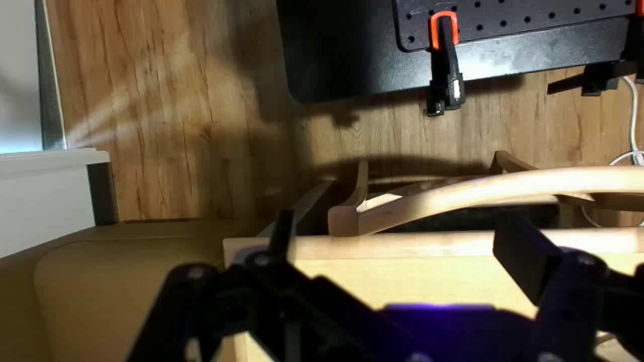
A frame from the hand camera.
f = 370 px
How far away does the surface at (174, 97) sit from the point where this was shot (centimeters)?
The depth of the surface at (174, 97) is 130 centimetres.
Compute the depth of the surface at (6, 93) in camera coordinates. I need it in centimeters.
The distance from the camera to the surface at (6, 93) is 115 centimetres.
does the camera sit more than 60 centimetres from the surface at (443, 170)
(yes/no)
yes
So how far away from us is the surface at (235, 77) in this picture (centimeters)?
The camera sees the surface at (235, 77) at a depth of 126 centimetres.
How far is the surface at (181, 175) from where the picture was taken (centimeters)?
From the viewpoint of this photo, the surface at (181, 175) is 133 centimetres away.
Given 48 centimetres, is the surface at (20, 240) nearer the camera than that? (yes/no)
no
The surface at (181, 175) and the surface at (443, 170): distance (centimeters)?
distance from the surface at (181, 175) to the surface at (443, 170) is roughly 91 centimetres
